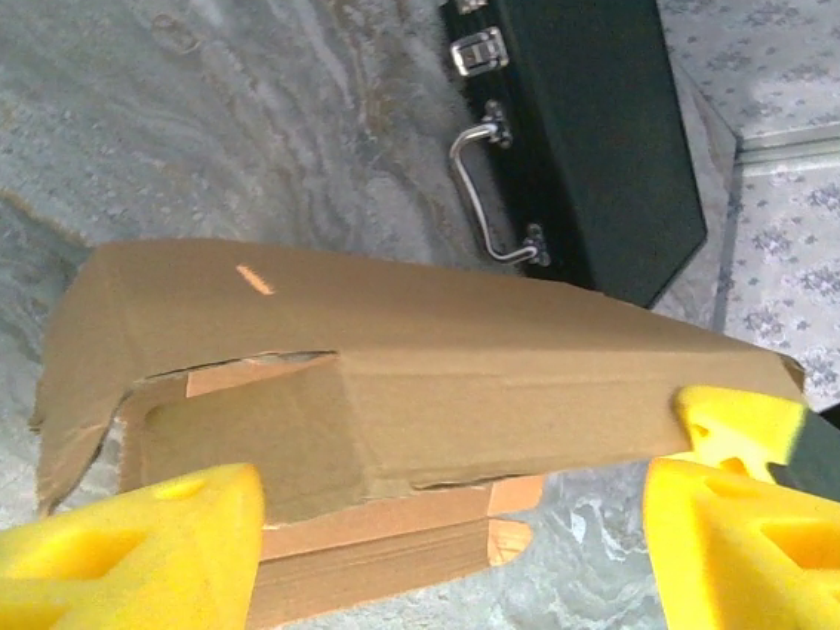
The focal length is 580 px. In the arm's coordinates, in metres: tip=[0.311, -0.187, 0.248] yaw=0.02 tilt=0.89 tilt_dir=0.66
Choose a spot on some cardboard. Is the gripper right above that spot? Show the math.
Cardboard: at (403, 400)
Going straight down, the gripper lands at: (297, 441)
Offset right in the image: about 0.026 m
Offset up in the image: about 0.006 m
Image right, in the arm's axes = (cos(yaw), sin(yaw)) = (cos(0.02), sin(0.02)) = (1.000, 0.020)
Image up, in the arm's axes = (-sin(yaw), cos(yaw)) = (-0.020, 1.000)
Move = offset right * image right + offset up * image up = 0.026 * (1.000, 0.020) + 0.006 * (-0.020, 1.000) = (0.026, 0.007) m
Goal = tip + move = (0.311, -0.187) + (0.026, 0.007) = (0.337, -0.180) m
Distance to move = sqrt(0.026^2 + 0.007^2) = 0.027 m
Lined up (within 0.02 m)? 0.027 >= 0.02, so no
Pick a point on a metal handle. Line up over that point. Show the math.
Metal handle: at (532, 251)
Going straight down, the gripper lands at: (297, 441)
Offset right in the image: about 0.284 m
Offset up in the image: about 0.065 m
Image right, in the arm's axes = (cos(yaw), sin(yaw)) = (cos(0.02), sin(0.02)) = (1.000, 0.020)
Image up, in the arm's axes = (-sin(yaw), cos(yaw)) = (-0.020, 1.000)
Move = offset right * image right + offset up * image up = 0.284 * (1.000, 0.020) + 0.065 * (-0.020, 1.000) = (0.283, 0.071) m
Goal = tip + move = (0.311, -0.187) + (0.283, 0.071) = (0.594, -0.116) m
Distance to move = sqrt(0.283^2 + 0.071^2) = 0.292 m
Lined up already (within 0.02 m)? 0.292 >= 0.02, so no
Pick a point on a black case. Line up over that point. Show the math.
Black case: at (551, 22)
Going straight down, the gripper lands at: (297, 441)
Offset right in the image: about 0.253 m
Offset up in the image: about 0.215 m
Image right, in the arm's axes = (cos(yaw), sin(yaw)) = (cos(0.02), sin(0.02)) = (1.000, 0.020)
Image up, in the arm's axes = (-sin(yaw), cos(yaw)) = (-0.020, 1.000)
Move = offset right * image right + offset up * image up = 0.253 * (1.000, 0.020) + 0.215 * (-0.020, 1.000) = (0.249, 0.220) m
Goal = tip + move = (0.311, -0.187) + (0.249, 0.220) = (0.560, 0.033) m
Distance to move = sqrt(0.249^2 + 0.220^2) = 0.332 m
Lined up already (within 0.02 m)? 0.332 >= 0.02, so no
